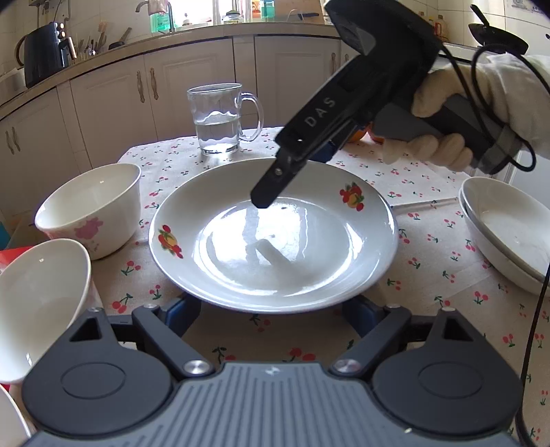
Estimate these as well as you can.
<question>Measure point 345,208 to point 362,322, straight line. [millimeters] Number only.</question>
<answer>111</answer>
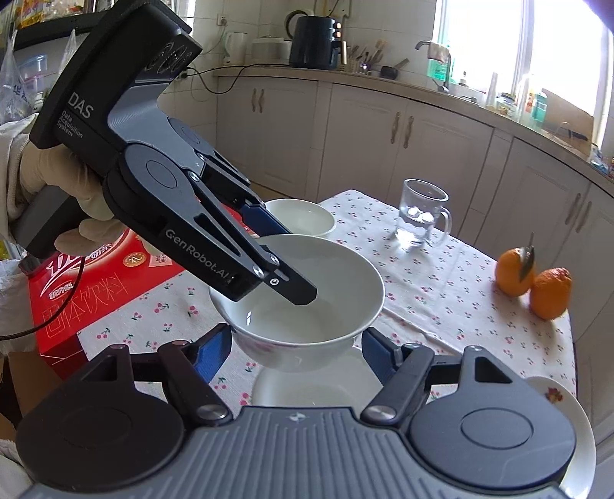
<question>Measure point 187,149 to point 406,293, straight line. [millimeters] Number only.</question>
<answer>325</answer>
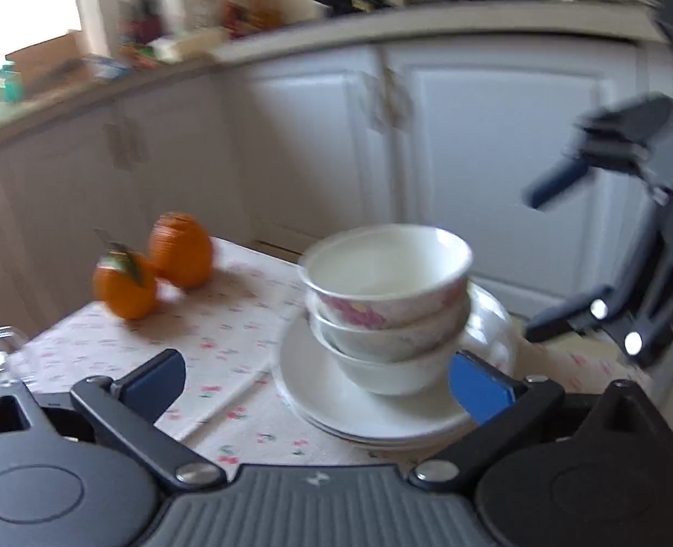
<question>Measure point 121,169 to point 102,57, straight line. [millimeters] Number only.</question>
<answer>644</answer>
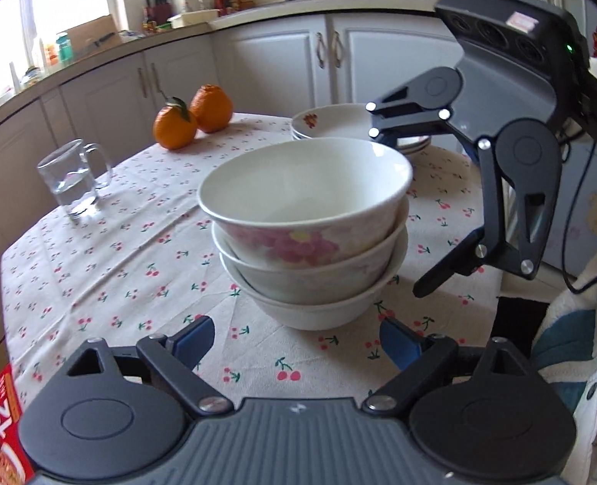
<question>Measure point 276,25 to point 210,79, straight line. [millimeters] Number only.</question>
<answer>464</answer>
